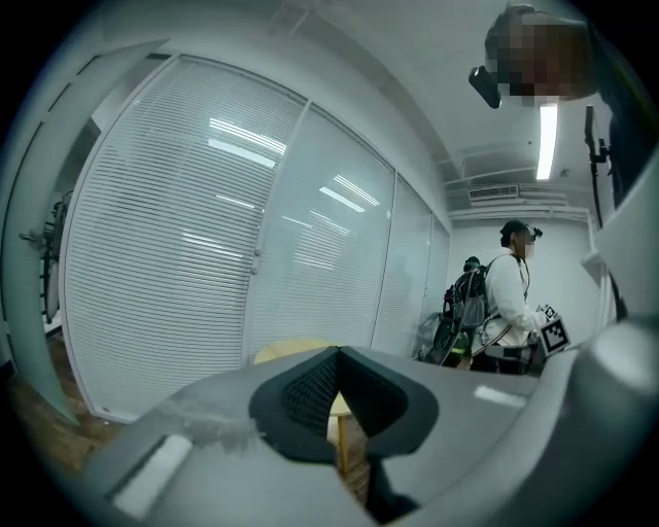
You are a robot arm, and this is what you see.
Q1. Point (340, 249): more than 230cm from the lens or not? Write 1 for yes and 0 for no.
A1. 0

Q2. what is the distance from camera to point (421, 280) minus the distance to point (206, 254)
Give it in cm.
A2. Along the optical axis, point (421, 280) is offset behind point (206, 254) by 123.3cm.

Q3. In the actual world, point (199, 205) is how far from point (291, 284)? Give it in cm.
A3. As the crow flies, point (199, 205) to point (291, 284) is 67.4cm.

